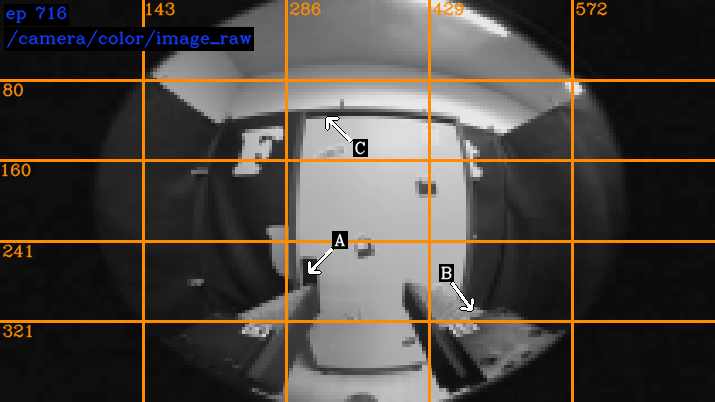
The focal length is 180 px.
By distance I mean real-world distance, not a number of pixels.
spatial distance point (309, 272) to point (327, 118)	37 cm.
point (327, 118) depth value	35 cm.
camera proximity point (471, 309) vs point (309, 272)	Point (471, 309).
